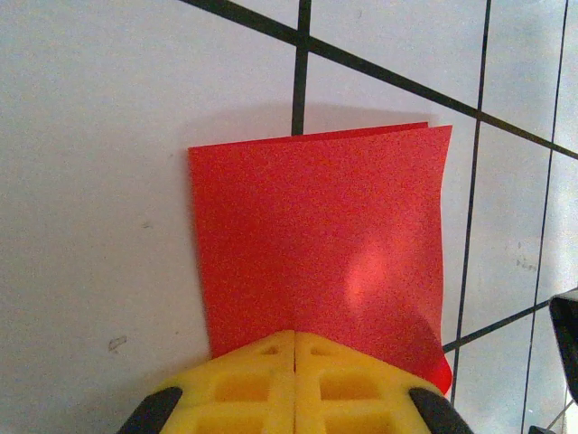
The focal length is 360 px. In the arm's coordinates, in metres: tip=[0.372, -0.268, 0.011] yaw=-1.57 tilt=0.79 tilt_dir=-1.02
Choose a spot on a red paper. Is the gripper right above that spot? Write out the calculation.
Red paper: pixel (318, 225)
Spot straight below the gripper: (287, 346)
Offset right in the image ~ 0.007 m
Offset up in the image ~ 0.032 m
Image right, in the arm's axes = (cos(yaw), sin(yaw)) = (cos(-1.57), sin(-1.57)) = (0.001, -1.000)
Image up, in the arm's axes = (-sin(yaw), cos(yaw)) = (1.000, 0.001)
Move = offset right * image right + offset up * image up = 0.007 * (0.001, -1.000) + 0.032 * (1.000, 0.001) = (0.032, -0.007) m
Goal = tip + move = (0.372, -0.268) + (0.032, -0.007) = (0.404, -0.275) m
Distance to move = sqrt(0.032**2 + (-0.007)**2) = 0.033 m
Lined up (within 0.02 m)? 0.033 >= 0.02, so no
